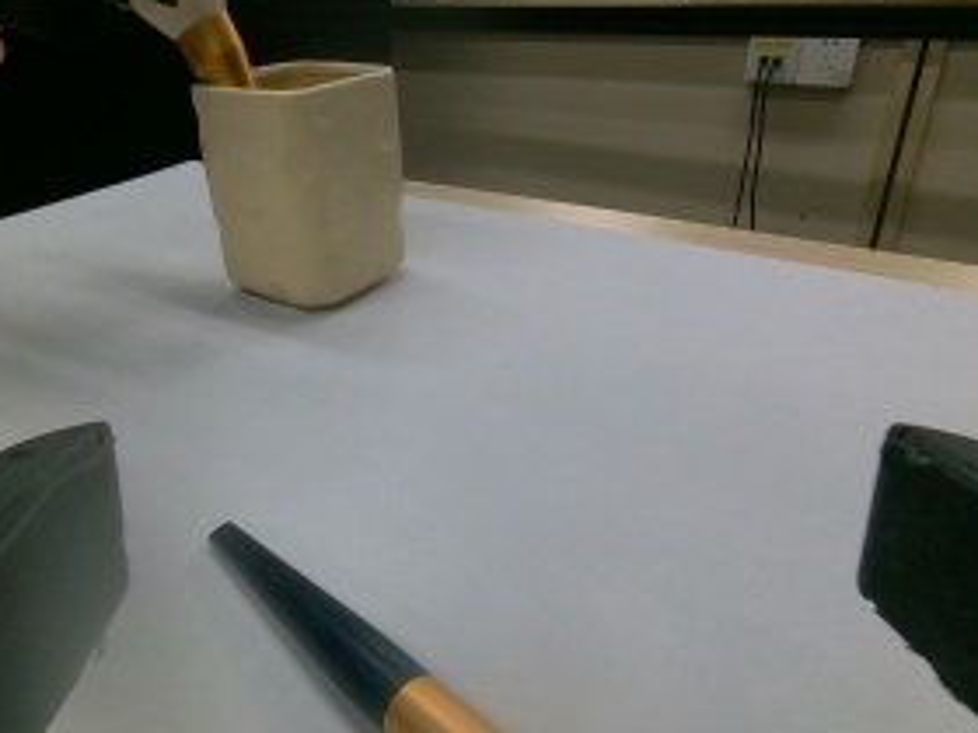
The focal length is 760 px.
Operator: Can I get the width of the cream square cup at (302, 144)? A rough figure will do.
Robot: 10 cm
